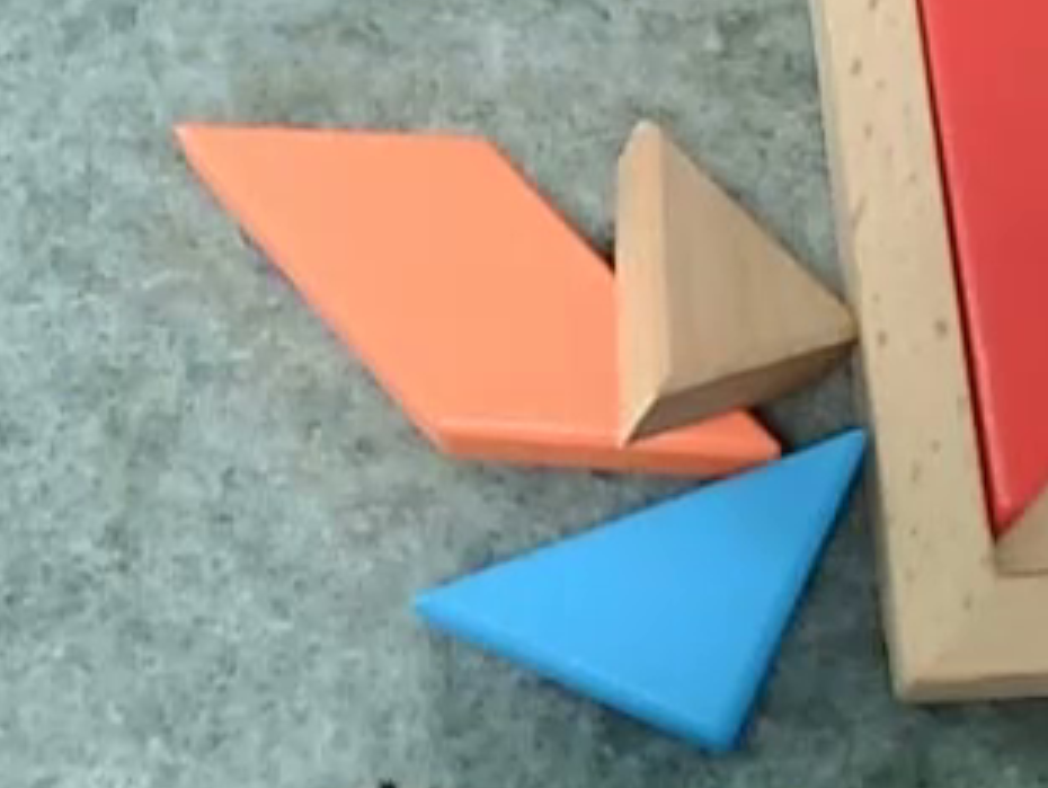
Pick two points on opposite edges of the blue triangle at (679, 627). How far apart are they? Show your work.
Actual span ~ 2.5 cm
Edge pixels: (636, 512), (726, 749)
Span in pixels = sqrt((726 - 636)**2 + (749 - 512)**2) = 254 px
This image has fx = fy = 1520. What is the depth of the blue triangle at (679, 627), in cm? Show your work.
Distance = focal length * actual span / span in pixels = 1520 * 2.5 / 254 = 15.0 cm
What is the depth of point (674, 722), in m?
0.14
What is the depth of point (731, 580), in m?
0.15
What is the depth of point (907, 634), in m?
0.14
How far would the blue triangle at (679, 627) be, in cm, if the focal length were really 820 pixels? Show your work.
Distance = focal length * actual span / span in pixels = 820 * 2.5 / 254 = 8.1 cm
